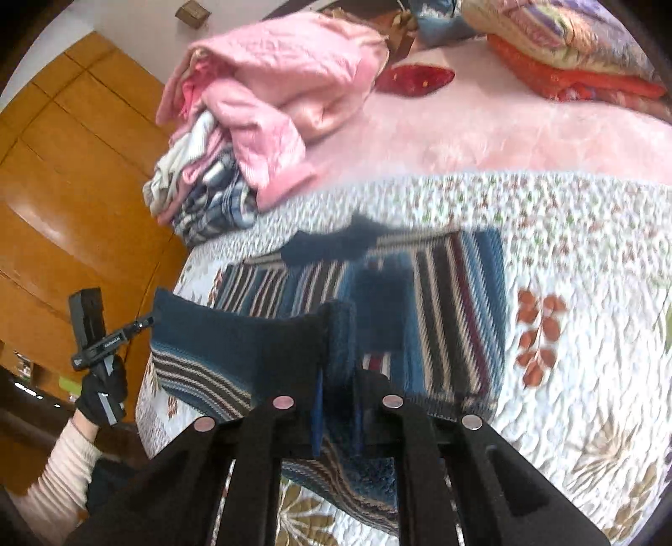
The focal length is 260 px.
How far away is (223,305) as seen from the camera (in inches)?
18.87

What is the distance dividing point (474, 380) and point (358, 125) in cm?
63.4

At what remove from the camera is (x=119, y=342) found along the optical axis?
0.853 ft

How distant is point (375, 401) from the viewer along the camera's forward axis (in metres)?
0.08

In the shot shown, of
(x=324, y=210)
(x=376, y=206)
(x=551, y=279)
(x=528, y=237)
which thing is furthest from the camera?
(x=324, y=210)

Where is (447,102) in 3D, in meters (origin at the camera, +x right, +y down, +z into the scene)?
(0.255, -0.419, 0.439)

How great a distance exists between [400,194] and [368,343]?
239mm

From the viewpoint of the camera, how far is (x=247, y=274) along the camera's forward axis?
482 mm

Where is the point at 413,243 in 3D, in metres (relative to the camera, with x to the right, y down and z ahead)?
(0.097, -0.052, 0.309)

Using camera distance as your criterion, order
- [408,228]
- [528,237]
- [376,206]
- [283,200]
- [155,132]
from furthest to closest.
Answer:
[155,132]
[283,200]
[376,206]
[408,228]
[528,237]

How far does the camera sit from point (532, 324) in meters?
0.20

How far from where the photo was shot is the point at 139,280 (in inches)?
55.90

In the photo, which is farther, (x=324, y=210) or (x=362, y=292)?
(x=324, y=210)

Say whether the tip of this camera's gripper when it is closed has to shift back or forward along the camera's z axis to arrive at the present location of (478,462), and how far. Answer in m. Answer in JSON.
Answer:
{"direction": "back", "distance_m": 0.081}

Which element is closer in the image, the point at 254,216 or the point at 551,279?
the point at 551,279

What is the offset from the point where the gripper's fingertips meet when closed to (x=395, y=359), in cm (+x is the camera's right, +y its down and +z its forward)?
(5.9, 3.9, 12.2)

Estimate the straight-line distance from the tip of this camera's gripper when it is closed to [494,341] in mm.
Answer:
152

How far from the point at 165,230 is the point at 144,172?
1.632 feet

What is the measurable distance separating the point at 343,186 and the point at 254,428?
18.32 inches

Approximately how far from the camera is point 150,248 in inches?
58.09

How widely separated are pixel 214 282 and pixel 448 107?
682 mm

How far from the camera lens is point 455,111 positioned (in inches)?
16.10

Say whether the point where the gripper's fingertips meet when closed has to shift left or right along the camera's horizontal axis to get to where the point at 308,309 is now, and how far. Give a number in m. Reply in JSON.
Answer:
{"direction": "left", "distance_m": 0.039}

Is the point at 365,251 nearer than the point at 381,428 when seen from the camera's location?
No

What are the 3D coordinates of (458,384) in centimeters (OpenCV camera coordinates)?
(10.7, 8.7, 19.6)

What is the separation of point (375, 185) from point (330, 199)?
0.09 metres

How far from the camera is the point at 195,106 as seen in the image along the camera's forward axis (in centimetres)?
52.3
